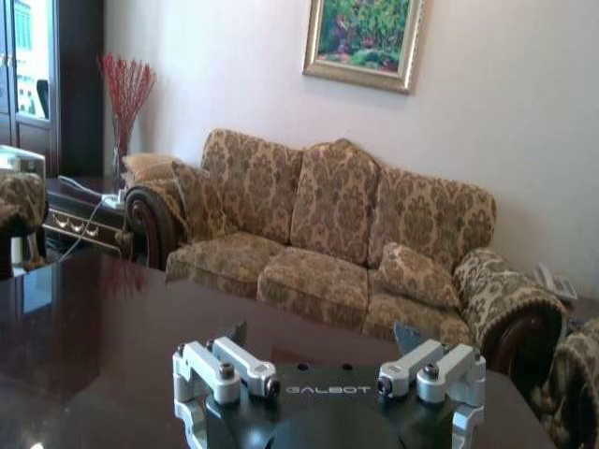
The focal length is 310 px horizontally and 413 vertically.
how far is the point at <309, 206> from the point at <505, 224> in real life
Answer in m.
About 1.420 m.

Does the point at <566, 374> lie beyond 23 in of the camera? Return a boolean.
true

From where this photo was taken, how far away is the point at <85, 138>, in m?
2.565 m from the camera.

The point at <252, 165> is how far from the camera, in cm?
About 217.4 cm.

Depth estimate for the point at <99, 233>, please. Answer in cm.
Its depth is about 189.4 cm.

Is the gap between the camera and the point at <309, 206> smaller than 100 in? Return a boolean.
true

